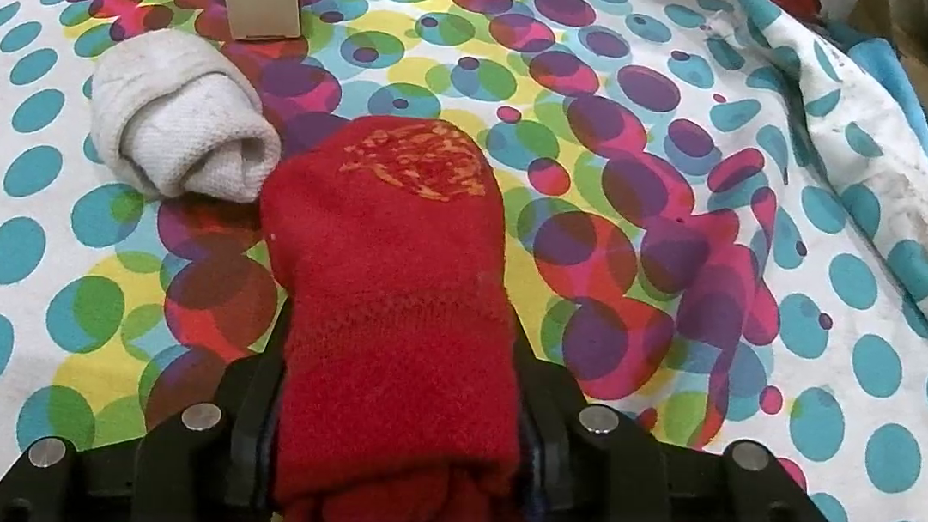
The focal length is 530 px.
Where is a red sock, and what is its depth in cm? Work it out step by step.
Position in the image: (392, 272)
Edges: (283, 348), (515, 338)
Span in the image = √((515 − 283)² + (348 − 338)²) = 232 px
True span ≈ 3.8 cm
Depth = focal length × true span ÷ span in the image = 530 × 3.8 ÷ 232 = 8.7 cm
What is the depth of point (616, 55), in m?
0.208
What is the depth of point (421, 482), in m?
0.066
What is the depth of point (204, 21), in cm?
20.8
